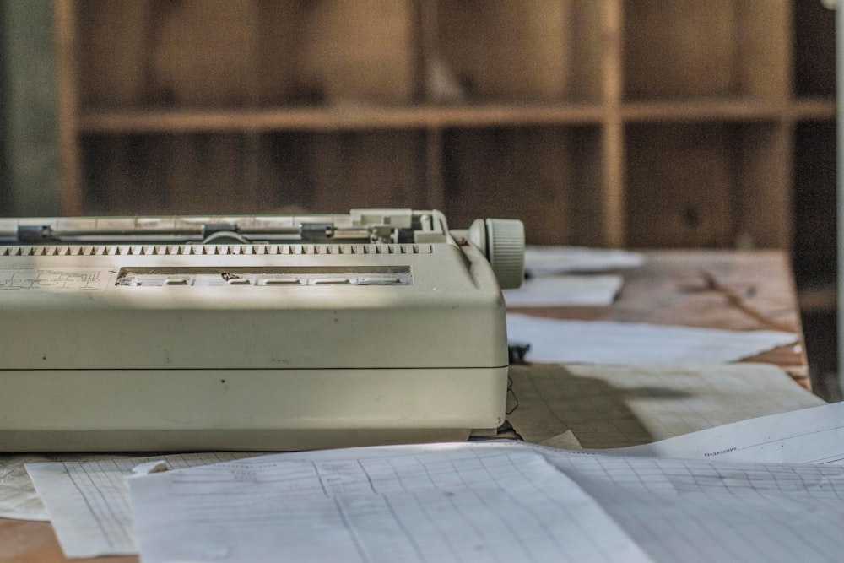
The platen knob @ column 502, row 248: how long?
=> 1.9 inches.
